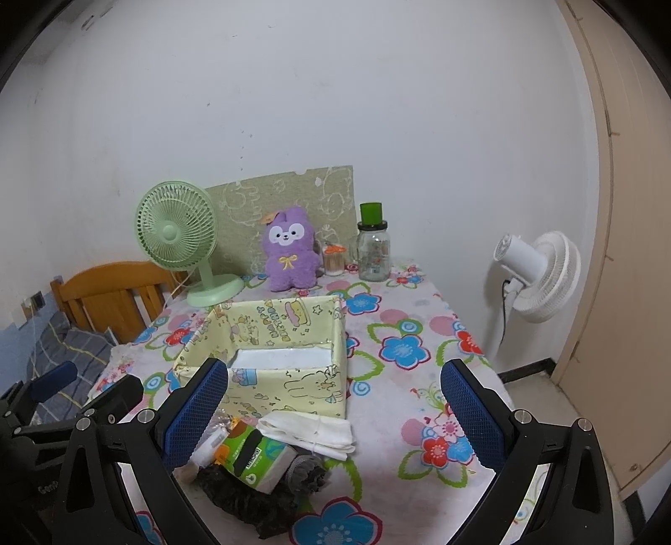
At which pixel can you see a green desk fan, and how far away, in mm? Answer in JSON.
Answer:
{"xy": [180, 243], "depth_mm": 488}

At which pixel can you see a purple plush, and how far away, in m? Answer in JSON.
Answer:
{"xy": [289, 256], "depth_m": 0.609}

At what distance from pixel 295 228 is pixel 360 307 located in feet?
0.868

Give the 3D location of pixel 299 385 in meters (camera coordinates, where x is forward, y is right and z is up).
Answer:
(0.242, -0.034, -0.097)

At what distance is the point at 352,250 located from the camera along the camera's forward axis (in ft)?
2.410

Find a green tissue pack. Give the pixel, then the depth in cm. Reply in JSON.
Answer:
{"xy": [256, 457], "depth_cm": 18.6}

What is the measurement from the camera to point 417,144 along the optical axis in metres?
0.607

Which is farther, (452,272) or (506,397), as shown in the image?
(452,272)

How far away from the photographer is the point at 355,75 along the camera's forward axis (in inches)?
20.49

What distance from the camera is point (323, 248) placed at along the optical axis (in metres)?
0.677

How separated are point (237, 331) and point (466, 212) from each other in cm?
69.6

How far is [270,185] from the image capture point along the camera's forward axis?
65.4cm

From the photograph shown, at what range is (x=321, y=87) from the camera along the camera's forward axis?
1.762 ft

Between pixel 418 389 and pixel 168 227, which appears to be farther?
pixel 168 227

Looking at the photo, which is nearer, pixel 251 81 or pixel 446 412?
pixel 446 412

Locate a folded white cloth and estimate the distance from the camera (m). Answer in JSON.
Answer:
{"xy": [310, 432], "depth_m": 0.207}

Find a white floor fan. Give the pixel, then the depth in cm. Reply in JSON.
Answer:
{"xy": [541, 273], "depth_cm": 54.5}

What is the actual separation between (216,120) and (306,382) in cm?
71.4

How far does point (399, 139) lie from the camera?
0.603 meters

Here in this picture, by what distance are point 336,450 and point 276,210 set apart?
62.6 cm

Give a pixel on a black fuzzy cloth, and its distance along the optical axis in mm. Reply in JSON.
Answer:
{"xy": [243, 495], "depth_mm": 168}

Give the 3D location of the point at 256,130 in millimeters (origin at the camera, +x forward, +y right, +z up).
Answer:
(584, -209, 425)

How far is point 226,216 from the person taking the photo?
68.6 cm
